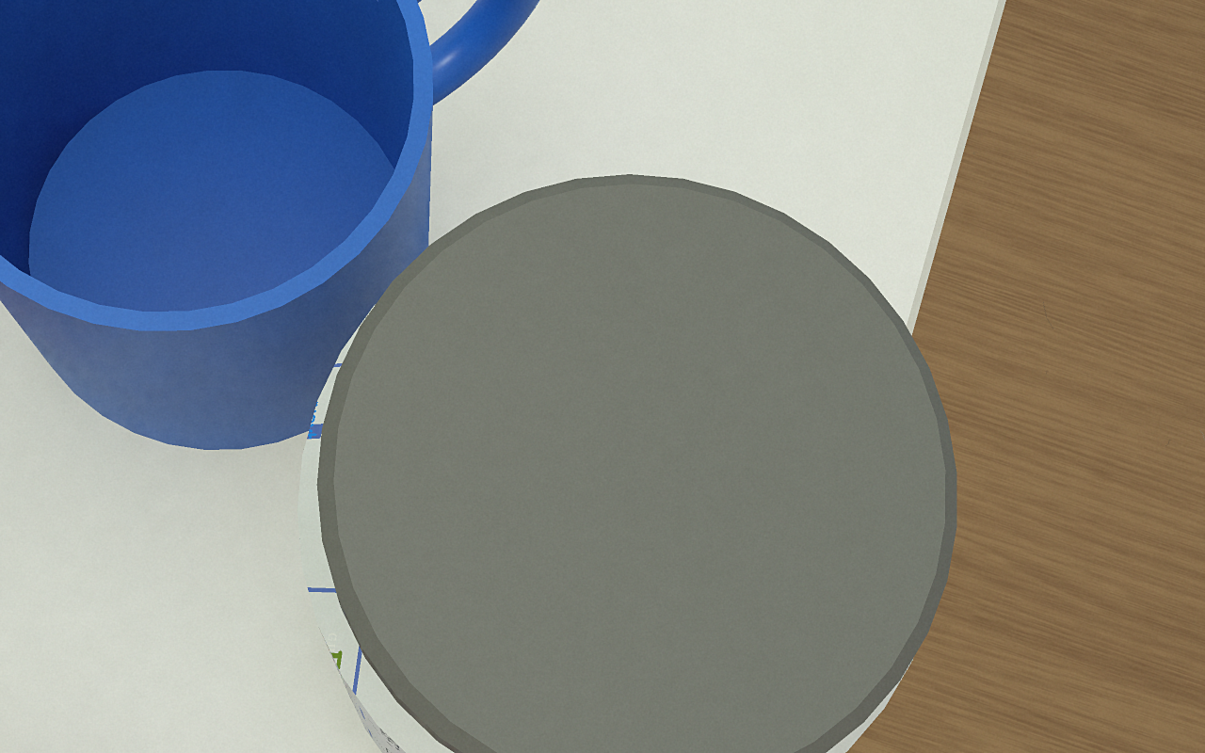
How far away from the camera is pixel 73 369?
314 mm

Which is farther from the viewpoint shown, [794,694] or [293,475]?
[293,475]

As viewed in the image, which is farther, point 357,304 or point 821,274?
point 357,304

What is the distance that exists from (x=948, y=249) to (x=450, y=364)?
0.99m

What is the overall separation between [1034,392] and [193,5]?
0.90 meters

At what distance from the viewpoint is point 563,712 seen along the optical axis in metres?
0.21

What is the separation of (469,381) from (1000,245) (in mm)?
1007

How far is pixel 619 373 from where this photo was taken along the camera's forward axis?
0.715 ft

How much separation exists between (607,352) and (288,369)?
105 mm

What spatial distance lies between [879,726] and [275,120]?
2.657 ft

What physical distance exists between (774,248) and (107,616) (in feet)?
0.58

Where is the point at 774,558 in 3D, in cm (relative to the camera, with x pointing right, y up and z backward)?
(2.0, -2.1, -21.4)

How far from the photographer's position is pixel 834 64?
0.39 meters

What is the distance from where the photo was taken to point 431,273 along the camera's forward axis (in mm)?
218

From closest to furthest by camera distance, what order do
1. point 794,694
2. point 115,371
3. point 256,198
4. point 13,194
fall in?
point 794,694, point 115,371, point 13,194, point 256,198

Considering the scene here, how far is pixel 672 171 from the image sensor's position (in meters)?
0.38

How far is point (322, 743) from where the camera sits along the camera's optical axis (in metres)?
0.34

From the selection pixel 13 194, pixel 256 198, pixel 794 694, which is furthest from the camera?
pixel 256 198

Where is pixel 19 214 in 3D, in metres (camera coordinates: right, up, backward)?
(-0.111, 0.031, -0.347)

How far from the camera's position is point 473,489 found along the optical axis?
0.21 m

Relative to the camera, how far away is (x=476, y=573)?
210 mm

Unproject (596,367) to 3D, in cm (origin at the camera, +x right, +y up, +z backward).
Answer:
(-0.1, 0.1, -21.8)
